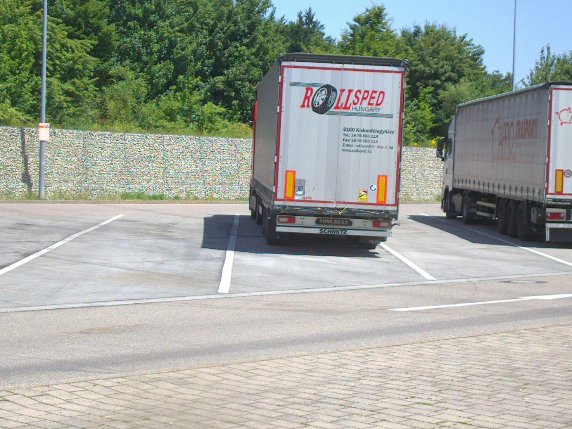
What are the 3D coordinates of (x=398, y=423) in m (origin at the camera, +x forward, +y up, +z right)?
(7.95, -1.24, 0.67)

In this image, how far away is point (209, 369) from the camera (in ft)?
31.8

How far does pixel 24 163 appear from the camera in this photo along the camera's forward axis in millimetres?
47768

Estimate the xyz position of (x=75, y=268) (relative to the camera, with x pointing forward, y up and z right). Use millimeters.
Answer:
(21604, -873, -3427)

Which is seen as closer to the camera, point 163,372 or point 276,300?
point 163,372

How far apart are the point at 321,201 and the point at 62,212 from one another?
1465 cm

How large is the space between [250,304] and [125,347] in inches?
200

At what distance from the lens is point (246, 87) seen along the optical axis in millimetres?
59647

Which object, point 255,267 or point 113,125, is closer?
point 255,267

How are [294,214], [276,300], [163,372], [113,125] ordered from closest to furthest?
[163,372] < [276,300] < [294,214] < [113,125]

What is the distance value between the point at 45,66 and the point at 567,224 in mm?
26072

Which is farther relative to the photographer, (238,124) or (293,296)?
(238,124)

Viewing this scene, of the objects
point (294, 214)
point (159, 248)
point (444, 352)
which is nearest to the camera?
point (444, 352)

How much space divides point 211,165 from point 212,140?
105 cm

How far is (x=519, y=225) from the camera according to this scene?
36886 mm

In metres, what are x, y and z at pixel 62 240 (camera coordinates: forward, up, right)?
(27.61, -0.54, -4.66)

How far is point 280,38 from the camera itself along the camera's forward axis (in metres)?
61.2

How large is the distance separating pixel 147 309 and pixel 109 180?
34.8 metres

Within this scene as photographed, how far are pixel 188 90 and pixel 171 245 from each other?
3016cm

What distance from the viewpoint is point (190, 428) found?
299 inches

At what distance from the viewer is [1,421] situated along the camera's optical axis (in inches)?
302

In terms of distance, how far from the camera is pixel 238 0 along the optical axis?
199 ft

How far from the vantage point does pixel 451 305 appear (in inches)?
680
